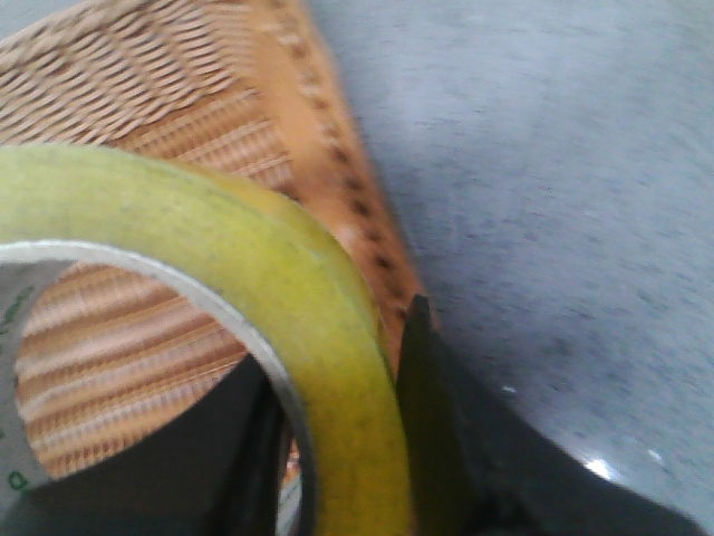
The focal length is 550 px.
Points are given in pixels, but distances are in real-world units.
The estimated distance from the point at [561, 26] to the point at [260, 338] is 25.7 cm.
In camera coordinates, the point at [570, 93] has a depth of 27.0 cm.
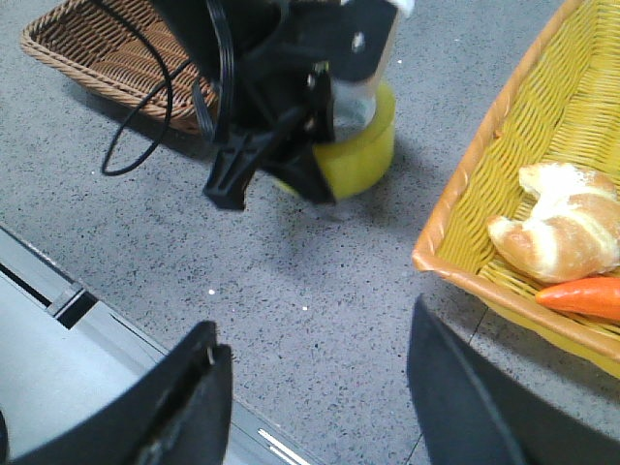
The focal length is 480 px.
The estimated distance from the point at [613, 175] to the point at [491, 391] is 39.0 cm.
In camera coordinates, the point at [64, 384] has a depth of 108.5 cm.
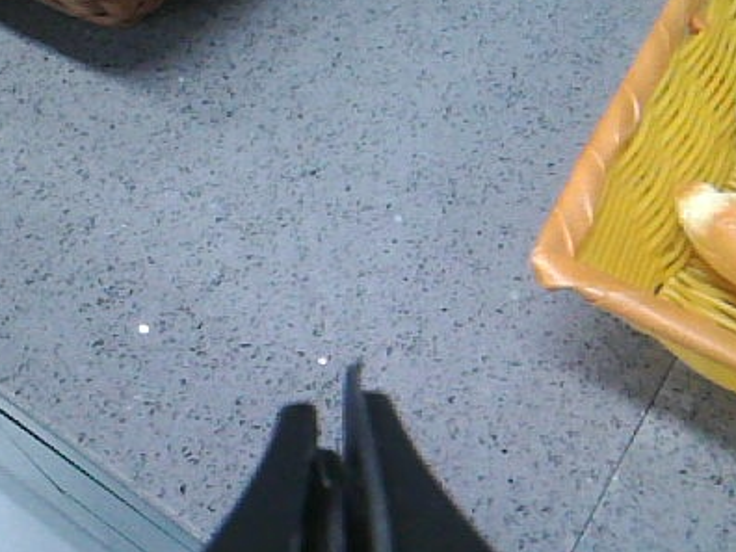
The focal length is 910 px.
The estimated distance from the point at [517, 502] to the point at [545, 262] is 8.9 cm.
In camera coordinates, the point at [634, 506] has a depth of 32.0 cm.
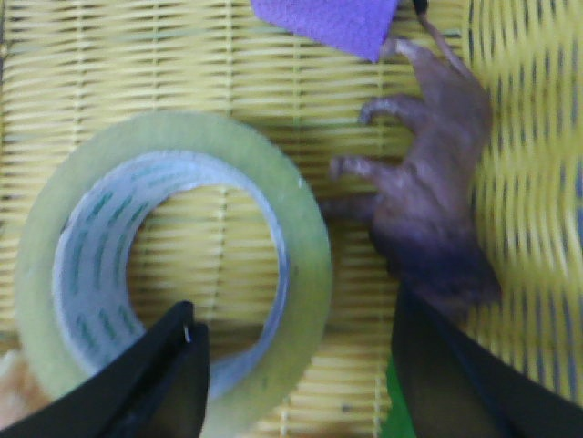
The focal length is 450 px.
The estimated distance from the point at [503, 264] to the point at [117, 288] is 16.0 cm.
In camera coordinates, the point at [321, 46] has a depth of 21.4 cm.
